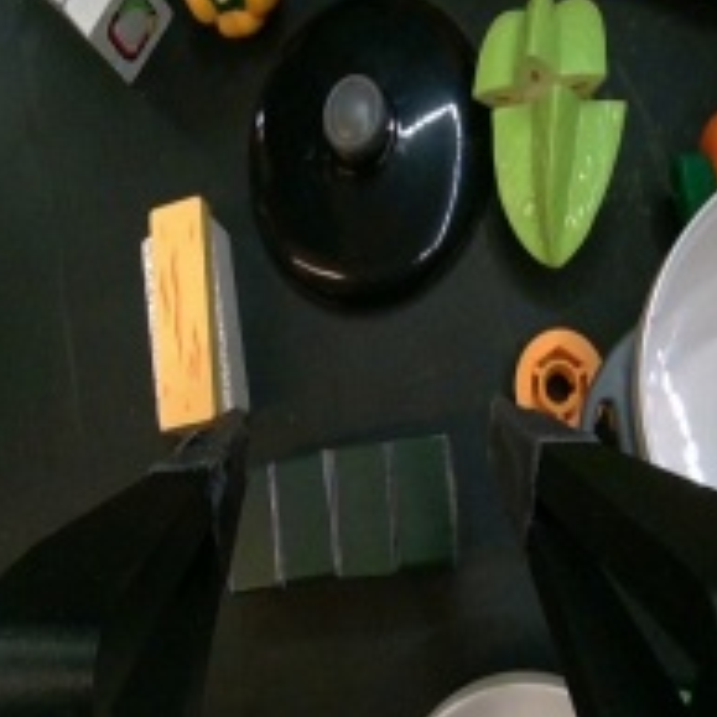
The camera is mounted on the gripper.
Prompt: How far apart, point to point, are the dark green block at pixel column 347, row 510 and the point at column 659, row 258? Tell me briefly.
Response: Roughly 15.3 cm in a straight line.

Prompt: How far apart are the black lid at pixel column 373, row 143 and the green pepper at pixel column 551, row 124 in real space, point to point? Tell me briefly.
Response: Straight line: 7.3 cm.

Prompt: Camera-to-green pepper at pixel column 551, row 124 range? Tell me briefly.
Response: Close to 22.4 cm.

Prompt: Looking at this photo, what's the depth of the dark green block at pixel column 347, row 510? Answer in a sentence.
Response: Its depth is about 22.6 cm.

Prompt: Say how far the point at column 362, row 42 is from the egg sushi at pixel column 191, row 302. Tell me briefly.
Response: About 12.3 cm, straight-line.

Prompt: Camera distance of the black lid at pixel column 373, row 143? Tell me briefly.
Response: Maybe 25.4 cm.

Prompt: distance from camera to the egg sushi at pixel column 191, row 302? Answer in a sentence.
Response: It's 26.0 cm away.

